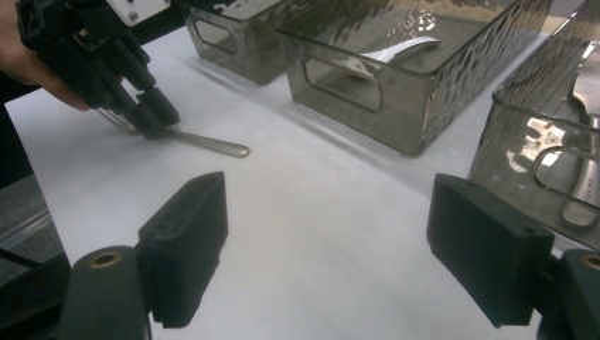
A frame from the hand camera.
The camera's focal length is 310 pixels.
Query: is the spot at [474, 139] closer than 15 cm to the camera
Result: no
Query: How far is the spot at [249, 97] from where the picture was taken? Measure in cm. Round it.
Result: 35 cm
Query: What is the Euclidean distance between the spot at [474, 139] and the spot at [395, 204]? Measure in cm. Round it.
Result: 10 cm
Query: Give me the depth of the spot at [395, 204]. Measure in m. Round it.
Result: 0.22 m
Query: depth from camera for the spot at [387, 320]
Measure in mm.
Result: 171 mm
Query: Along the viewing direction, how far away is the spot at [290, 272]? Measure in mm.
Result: 198 mm
